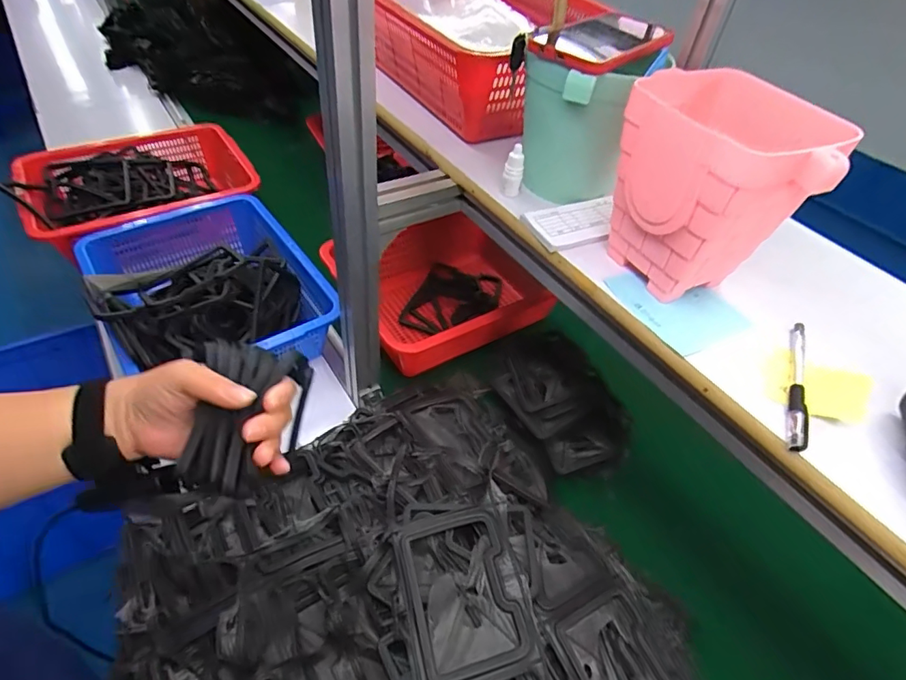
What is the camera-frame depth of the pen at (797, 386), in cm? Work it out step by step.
Edge pixels: (797, 322), (797, 453)
Physical span across the line of sight ≈ 10.6 cm
Span in the image = 453 - 322 = 131 px
Focal length ≈ 520 px
Depth = focal length * physical span / span in the image = 520 * 10.6 / 131 = 42.1 cm
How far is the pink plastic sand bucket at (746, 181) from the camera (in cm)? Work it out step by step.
Edge pixels: (620, 138), (862, 138)
Physical span across the line of sight ≈ 21.4 cm
Span in the image = 862 - 620 = 242 px
Depth = focal length * physical span / span in the image = 520 * 21.4 / 242 = 46.0 cm
